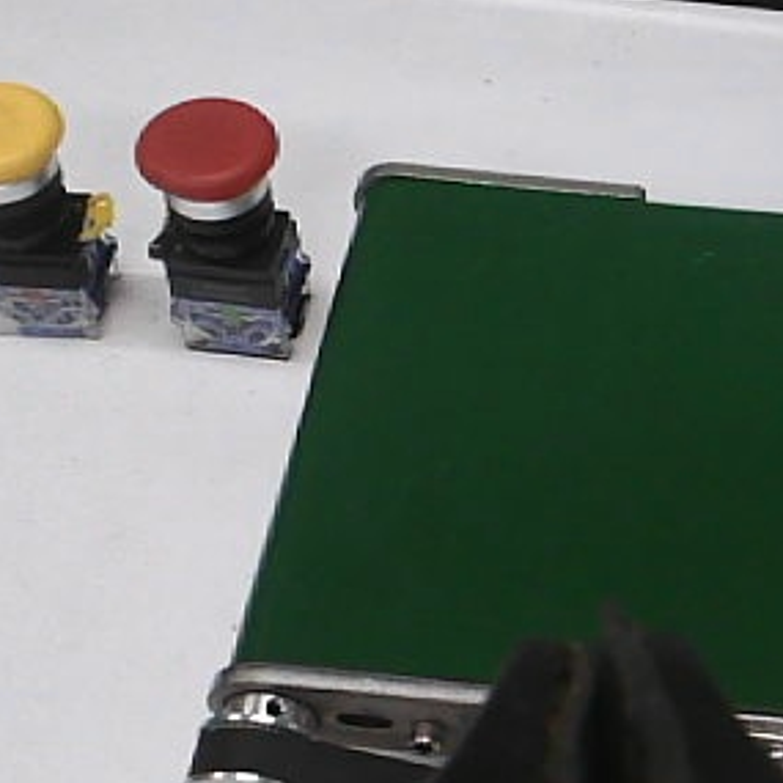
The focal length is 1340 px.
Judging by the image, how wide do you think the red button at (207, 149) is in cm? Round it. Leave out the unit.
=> 4
